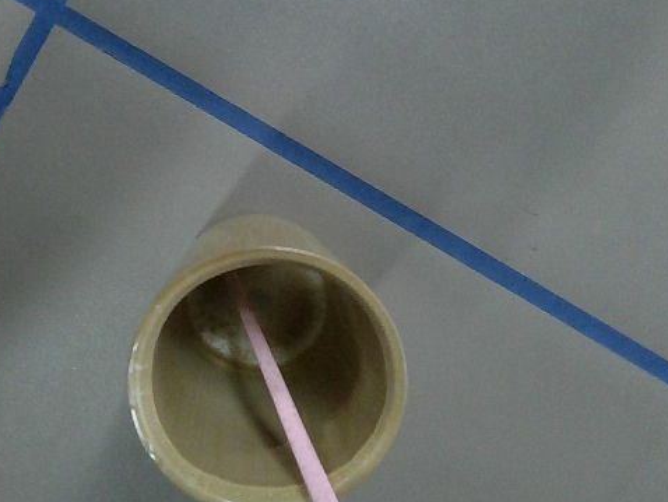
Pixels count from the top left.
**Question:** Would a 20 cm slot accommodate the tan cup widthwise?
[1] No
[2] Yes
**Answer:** [2]

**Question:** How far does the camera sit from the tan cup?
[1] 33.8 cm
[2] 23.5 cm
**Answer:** [2]

